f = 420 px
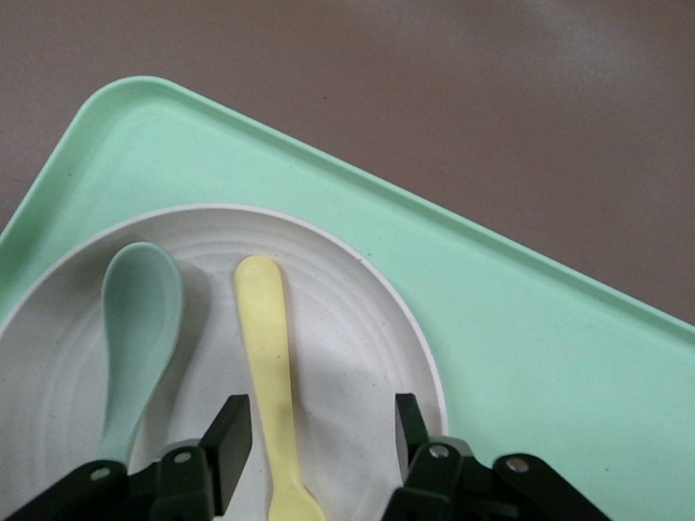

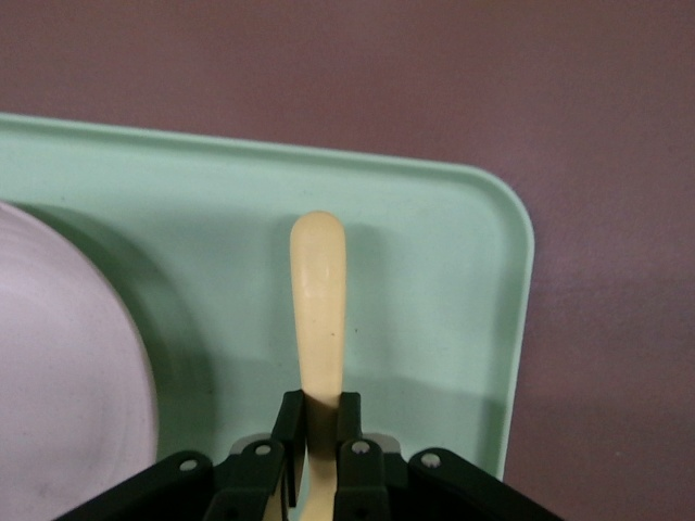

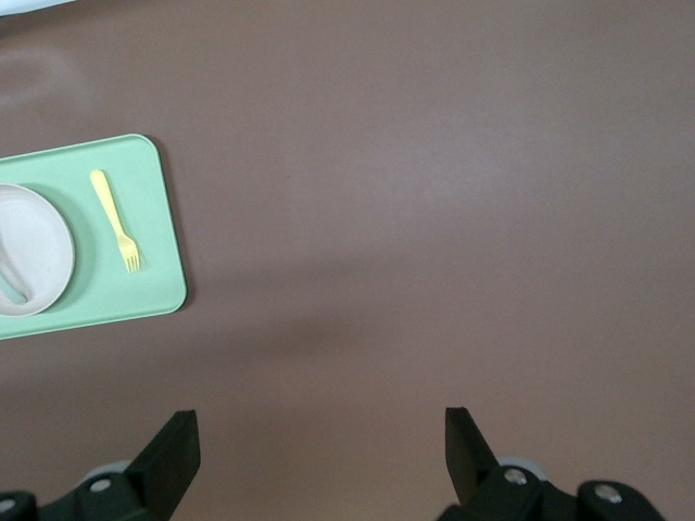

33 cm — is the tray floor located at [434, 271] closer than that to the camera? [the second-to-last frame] yep
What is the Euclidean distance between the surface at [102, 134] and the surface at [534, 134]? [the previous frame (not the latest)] 19.4 cm
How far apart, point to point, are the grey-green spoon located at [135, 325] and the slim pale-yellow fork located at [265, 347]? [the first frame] 5.6 cm
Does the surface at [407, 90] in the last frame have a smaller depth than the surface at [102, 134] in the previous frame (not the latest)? nope
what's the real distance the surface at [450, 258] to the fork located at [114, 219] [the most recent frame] 49.3 cm
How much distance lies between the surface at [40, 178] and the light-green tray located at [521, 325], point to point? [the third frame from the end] 24.5 cm
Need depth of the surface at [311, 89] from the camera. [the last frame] 58.3 cm
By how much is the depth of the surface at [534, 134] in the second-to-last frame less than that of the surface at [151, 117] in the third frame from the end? 3.4 cm
